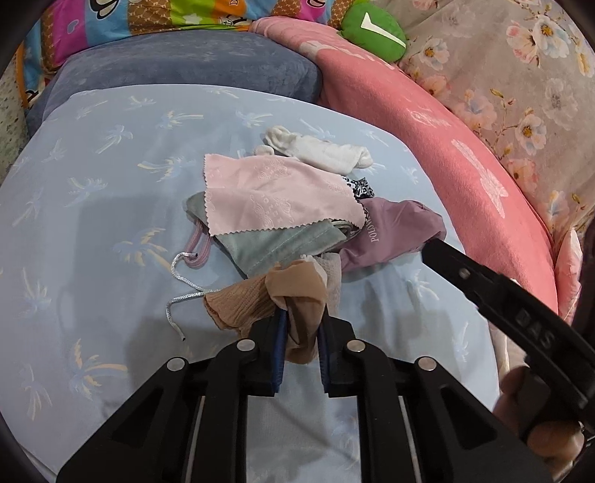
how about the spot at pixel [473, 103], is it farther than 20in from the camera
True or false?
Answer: true
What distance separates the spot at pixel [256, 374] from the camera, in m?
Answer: 0.066m
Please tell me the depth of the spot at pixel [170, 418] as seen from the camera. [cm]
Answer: 4.1cm
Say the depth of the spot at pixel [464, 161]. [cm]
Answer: 37.9cm
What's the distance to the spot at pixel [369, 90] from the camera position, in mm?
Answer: 449mm
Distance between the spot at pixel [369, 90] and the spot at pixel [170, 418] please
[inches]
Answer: 24.1in
